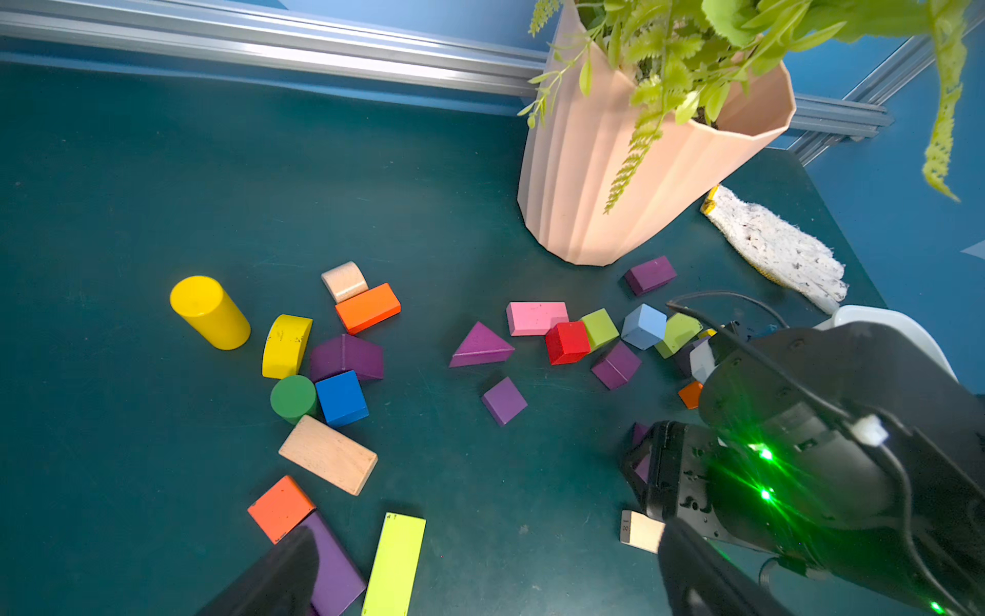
**Question:** Do we move right or left to line up with the purple brick located at 651,274?
**Answer:** Right

**Question:** For the TCP to reach the flowerpot, what translation is needed in the TCP frame? Round it.
**Answer:** Right: 7 cm, up: 9 cm, forward: 24 cm

**Question:** I need to line up with the cube located at 644,324. How far sideways? Round it.
**Answer:** Right: 16 cm

**Question:** Tell me the along-axis distance from the gripper's tips to the cube located at 644,324. Round it.
**Answer:** 25 cm

